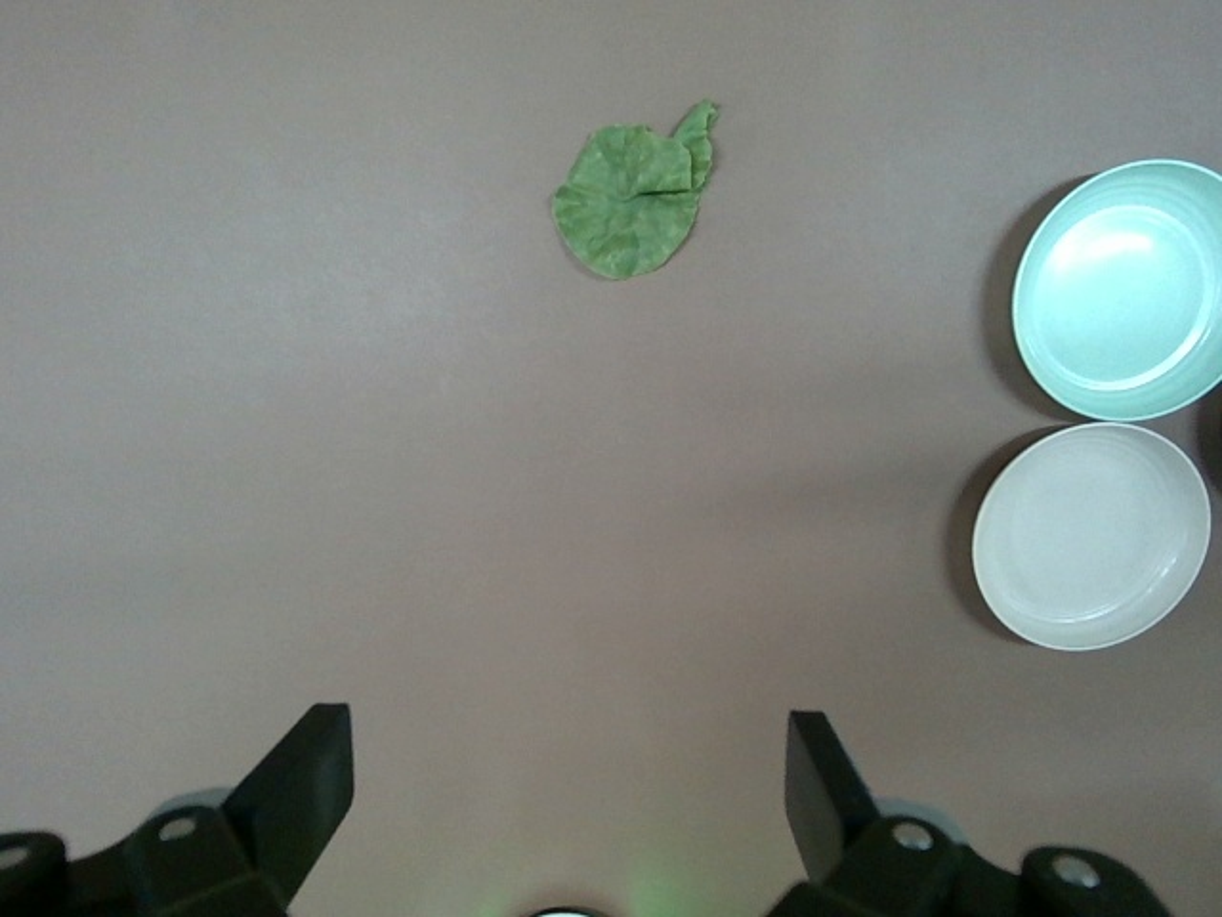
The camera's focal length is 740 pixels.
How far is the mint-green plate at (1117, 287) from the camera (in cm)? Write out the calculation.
True span ~ 19.3 cm
Opposite edges: (1116, 169), (1116, 419)
Span in the image = 419 - 169 = 250 px
Distance from the camera = focal length * true span / span in the image = 740 * 19.3 / 250 = 57.1 cm
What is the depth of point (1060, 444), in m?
0.606
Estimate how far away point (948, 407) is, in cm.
61.3
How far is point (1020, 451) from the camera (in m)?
0.620
